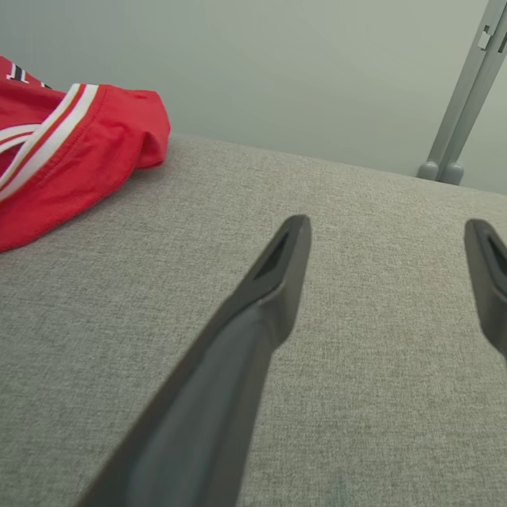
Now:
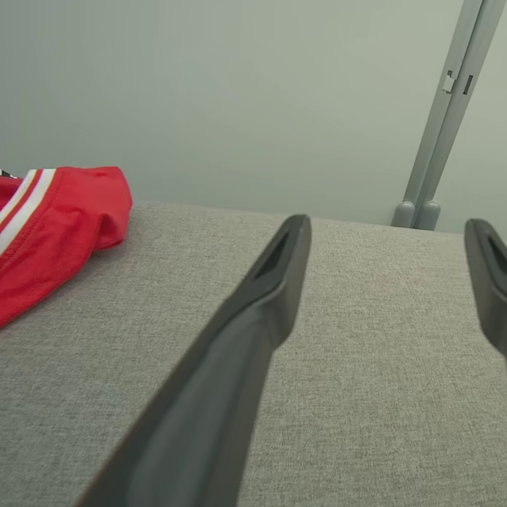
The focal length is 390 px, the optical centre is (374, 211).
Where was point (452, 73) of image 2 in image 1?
[489, 29]
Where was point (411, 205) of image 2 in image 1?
[435, 165]
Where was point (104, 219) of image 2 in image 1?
[146, 137]
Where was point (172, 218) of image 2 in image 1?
[207, 149]
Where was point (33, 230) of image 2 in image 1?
[78, 141]
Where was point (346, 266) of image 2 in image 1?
[378, 207]
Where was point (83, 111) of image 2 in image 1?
[114, 45]
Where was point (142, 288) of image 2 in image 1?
[182, 209]
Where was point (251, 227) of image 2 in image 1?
[285, 164]
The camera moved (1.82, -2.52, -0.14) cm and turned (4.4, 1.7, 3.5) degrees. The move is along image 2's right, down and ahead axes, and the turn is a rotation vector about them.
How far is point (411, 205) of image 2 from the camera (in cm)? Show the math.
In image 1: (435, 165)
Lens distortion: small
Without the rotation = (435, 165) rotated by (-4.4, -1.7, -3.5) degrees = (421, 192)
Parallax in y = 192 - 205 = -13 px
Pixels from centre = 192 - 211 = -19 px
Depth = (focal length · move down - pixels from centre · move ahead) / parallax = (390 · (-2.52) - (-19) · (-0.14)) / (-13) = (-982.8 - 2.66) / (-13) = -985.46 / (-13) = 75.8 cm
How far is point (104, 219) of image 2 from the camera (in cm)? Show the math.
In image 1: (146, 137)
Lens distortion: small
Without the rotation = (146, 137) rotated by (-4.4, -1.7, -3.5) degrees = (129, 181)
Parallax in y = 181 - 219 = -38 px
Pixels from centre = 181 - 211 = -30 px
Depth = (focal length · move down - pixels from centre · move ahead) / parallax = (390 · (-2.52) - (-30) · (-0.14)) / (-38) = (-982.8 - 4.2) / (-38) = -987 / (-38) = 26.0 cm
